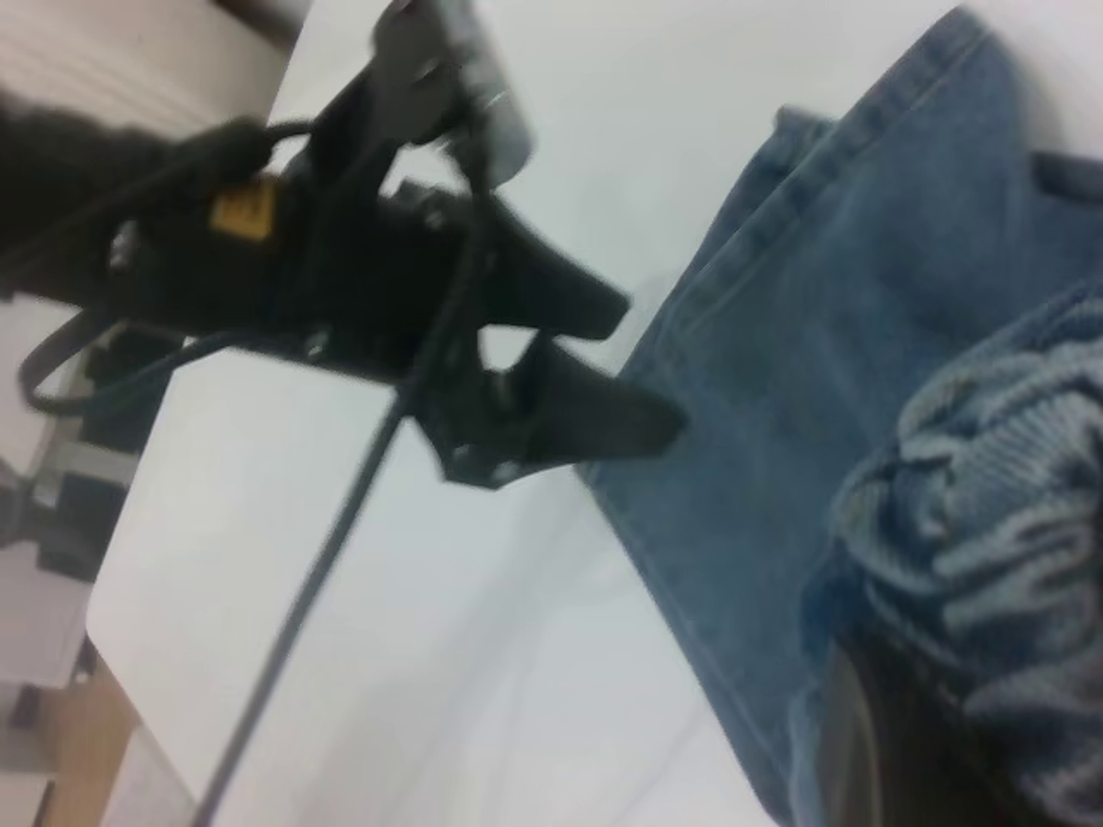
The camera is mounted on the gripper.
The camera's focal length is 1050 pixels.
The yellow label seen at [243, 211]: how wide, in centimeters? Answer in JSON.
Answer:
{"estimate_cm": 1.7}
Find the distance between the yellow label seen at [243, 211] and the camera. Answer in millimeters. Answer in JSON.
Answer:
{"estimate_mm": 300}
